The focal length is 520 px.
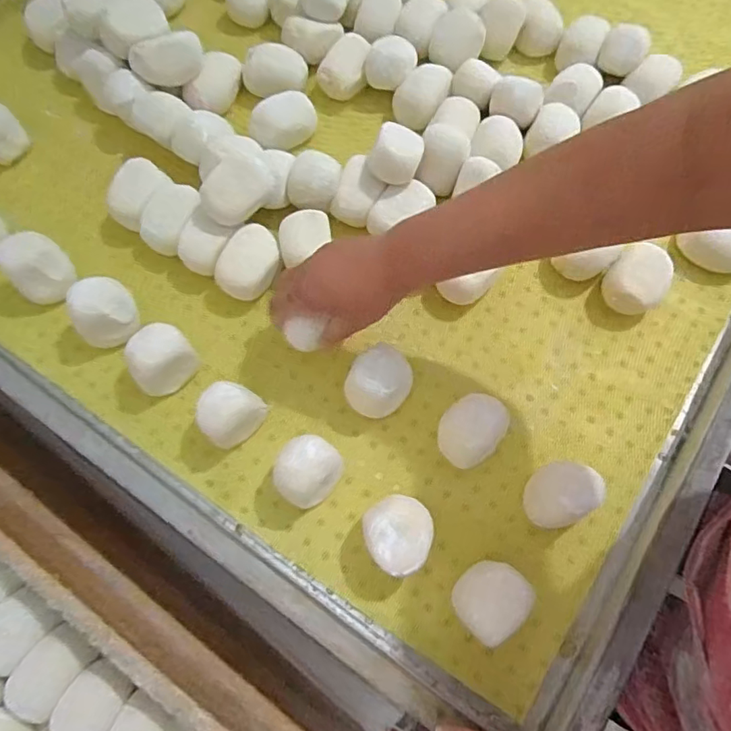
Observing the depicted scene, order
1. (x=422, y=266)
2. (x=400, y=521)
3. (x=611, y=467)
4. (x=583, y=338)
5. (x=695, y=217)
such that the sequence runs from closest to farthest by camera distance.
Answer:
(x=695, y=217)
(x=422, y=266)
(x=400, y=521)
(x=611, y=467)
(x=583, y=338)

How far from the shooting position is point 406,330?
1.726 feet

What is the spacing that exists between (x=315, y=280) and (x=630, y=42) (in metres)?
0.49

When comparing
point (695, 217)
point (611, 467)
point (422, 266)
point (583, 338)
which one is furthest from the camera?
point (583, 338)

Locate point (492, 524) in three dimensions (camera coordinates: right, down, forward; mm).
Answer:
(113, 141, 461)

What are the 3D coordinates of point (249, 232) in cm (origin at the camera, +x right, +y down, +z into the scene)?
(-11.5, -13.1, 51.1)

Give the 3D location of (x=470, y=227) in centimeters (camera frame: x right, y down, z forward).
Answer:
(6.9, -9.1, 34.2)

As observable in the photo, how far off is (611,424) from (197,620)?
45.0cm

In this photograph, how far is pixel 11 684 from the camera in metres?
0.44

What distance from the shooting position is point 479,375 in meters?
0.51

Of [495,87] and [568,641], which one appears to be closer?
[568,641]

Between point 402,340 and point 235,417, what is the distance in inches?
7.20

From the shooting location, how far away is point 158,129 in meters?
0.56

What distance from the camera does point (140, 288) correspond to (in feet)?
1.76

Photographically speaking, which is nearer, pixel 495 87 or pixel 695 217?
pixel 695 217

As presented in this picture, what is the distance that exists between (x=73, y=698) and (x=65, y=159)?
1.818ft

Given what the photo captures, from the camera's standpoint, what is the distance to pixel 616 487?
47.2 cm

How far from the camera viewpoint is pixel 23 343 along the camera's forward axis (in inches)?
20.41

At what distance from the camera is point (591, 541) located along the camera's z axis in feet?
1.50

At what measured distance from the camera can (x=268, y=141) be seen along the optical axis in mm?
566

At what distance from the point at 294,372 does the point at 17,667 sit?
34.7cm

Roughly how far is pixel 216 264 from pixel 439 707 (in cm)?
41.8

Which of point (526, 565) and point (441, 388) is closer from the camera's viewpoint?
point (526, 565)
